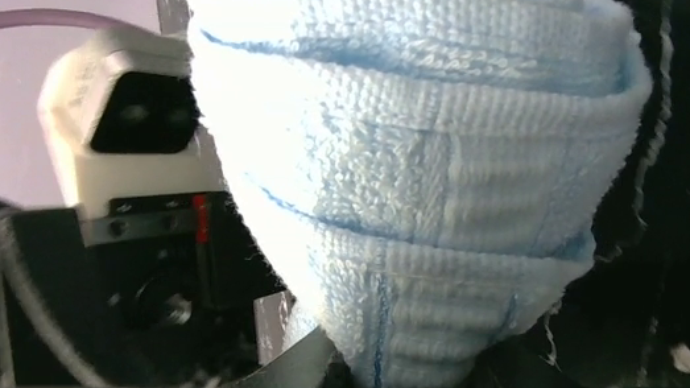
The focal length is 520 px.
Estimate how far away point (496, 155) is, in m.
0.08
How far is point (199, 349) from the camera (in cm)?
20.0
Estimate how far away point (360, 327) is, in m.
0.09
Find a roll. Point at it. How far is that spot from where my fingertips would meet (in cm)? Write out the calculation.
Where the fingertips would meet: at (410, 301), depth ≈ 14.9 cm
Roll: at (412, 149), depth ≈ 7.4 cm
Forward = object depth − fingertip depth = 7.4 − 14.9 = -7.5 cm
Right of the fingertips ≈ 0.1 cm
Down from the fingertips ≈ -3.1 cm
Straight-line distance = √(forward² + right² + down²) = √((-7.5)² + 0.1² + (-3.1)²) = 8.1 cm
